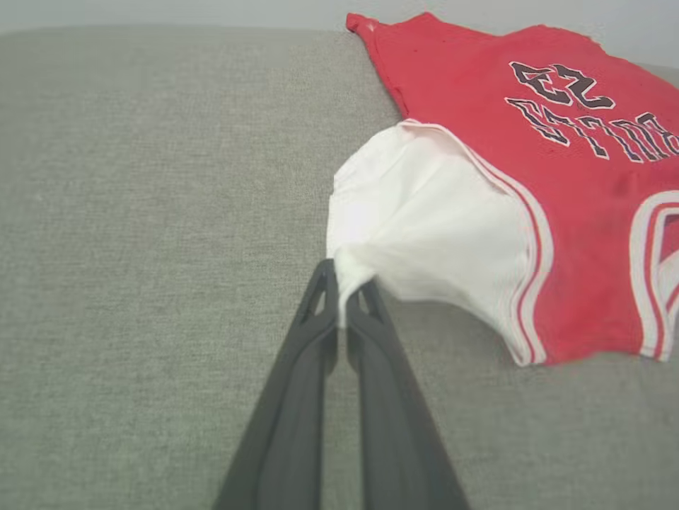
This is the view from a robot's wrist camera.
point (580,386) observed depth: 16.5 cm.
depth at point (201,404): 15.1 cm.
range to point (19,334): 15.9 cm.
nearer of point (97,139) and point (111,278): Point (111,278).
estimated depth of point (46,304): 16.7 cm.
